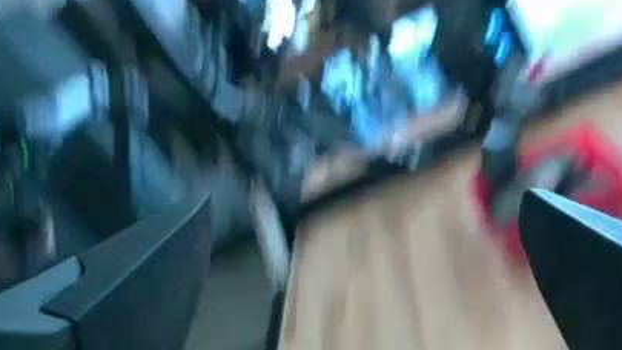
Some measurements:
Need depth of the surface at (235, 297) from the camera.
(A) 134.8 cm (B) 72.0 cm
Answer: (B)
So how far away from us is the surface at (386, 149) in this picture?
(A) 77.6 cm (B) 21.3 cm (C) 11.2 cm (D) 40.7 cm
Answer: (A)
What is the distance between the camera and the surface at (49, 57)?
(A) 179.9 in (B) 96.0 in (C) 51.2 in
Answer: (C)
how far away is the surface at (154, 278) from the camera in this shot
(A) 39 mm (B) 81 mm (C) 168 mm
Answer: (B)
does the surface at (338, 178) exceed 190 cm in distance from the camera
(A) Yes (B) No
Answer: (B)
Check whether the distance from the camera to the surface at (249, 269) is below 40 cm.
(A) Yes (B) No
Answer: (B)
